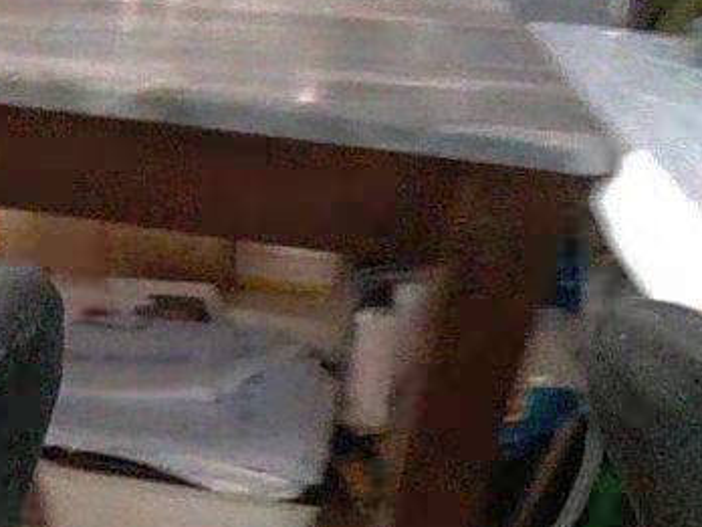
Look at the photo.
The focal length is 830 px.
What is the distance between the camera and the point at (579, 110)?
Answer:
around 46.2 centimetres
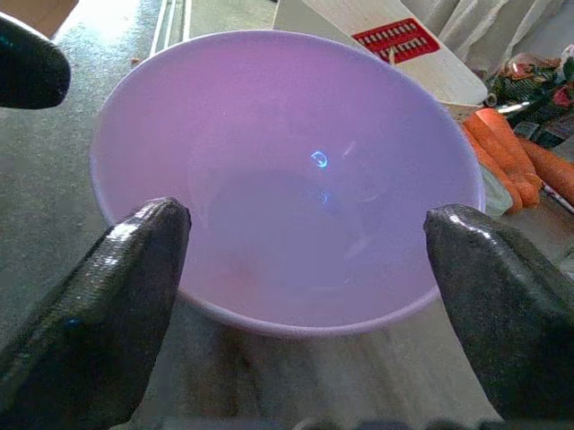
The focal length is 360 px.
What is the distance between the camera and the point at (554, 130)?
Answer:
around 46.5 centimetres
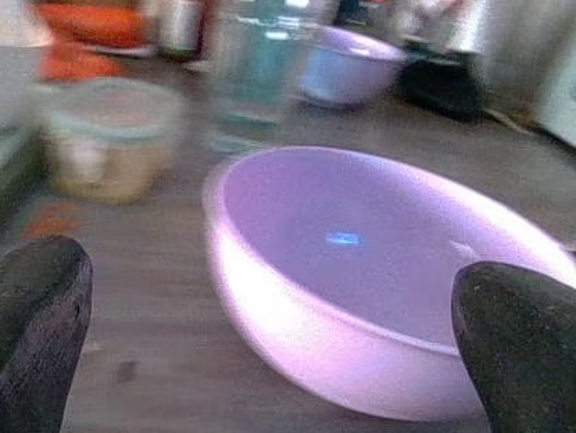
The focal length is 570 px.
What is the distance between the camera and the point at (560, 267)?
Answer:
around 22.4 centimetres
